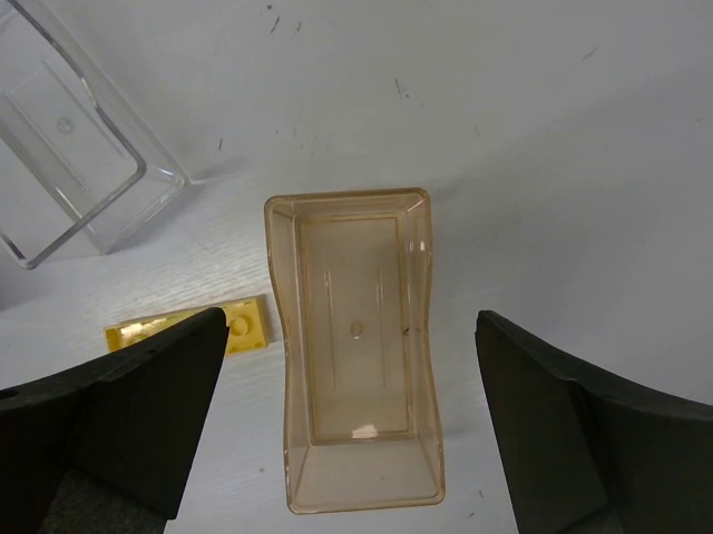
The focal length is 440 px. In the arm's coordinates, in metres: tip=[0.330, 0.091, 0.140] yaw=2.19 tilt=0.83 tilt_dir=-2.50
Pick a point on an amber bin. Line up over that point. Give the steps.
Amber bin: pixel (350, 255)
Going straight down, the gripper lands at: (362, 286)
Gap right in the picture ≈ -0.007 m
Gap up in the picture ≈ 0.020 m
Picture right, in the arm's axes = (cos(yaw), sin(yaw)) = (cos(2.19), sin(2.19)) = (-0.580, 0.814)
Picture up, in the arm's axes = (-sin(yaw), cos(yaw)) = (-0.814, -0.580)
Move = gap right * picture right + gap up * picture up = -0.007 * (-0.580, 0.814) + 0.020 * (-0.814, -0.580) = (-0.012, -0.017) m
Target = tip + move = (0.330, 0.091) + (-0.012, -0.017) = (0.318, 0.074) m
Length of the move = sqrt((-0.012)^2 + (-0.017)^2) = 0.021 m
Lined up before the move (within 0.02 m)? 0.021 >= 0.02, so no
